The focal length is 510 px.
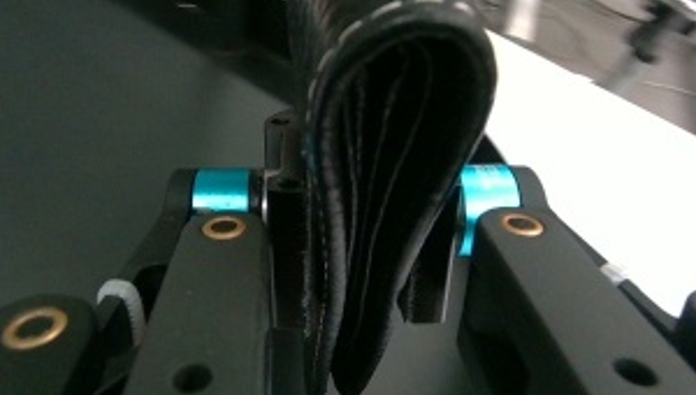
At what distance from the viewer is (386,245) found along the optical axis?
79mm

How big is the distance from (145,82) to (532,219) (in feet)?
0.537

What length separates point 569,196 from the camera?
216mm

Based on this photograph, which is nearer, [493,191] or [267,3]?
[493,191]

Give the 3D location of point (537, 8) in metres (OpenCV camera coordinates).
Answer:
(0.563, -0.568, 1.541)

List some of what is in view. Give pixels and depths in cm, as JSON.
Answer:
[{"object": "black leather wallet", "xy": [393, 133], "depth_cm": 6.7}]

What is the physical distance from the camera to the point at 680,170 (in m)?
0.245

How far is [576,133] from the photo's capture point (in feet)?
0.791

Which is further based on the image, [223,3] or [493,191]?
[223,3]

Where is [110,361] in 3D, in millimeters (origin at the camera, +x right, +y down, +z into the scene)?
(-30, 21, 62)

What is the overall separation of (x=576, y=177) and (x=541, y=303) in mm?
178

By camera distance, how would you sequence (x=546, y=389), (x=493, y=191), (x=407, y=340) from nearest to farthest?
1. (x=546, y=389)
2. (x=493, y=191)
3. (x=407, y=340)

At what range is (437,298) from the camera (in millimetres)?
97

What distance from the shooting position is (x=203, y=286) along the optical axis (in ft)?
0.204

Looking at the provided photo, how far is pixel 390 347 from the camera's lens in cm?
15.5

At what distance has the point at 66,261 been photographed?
0.477ft

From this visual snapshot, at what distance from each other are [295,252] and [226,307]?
32mm

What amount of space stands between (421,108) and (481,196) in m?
0.030
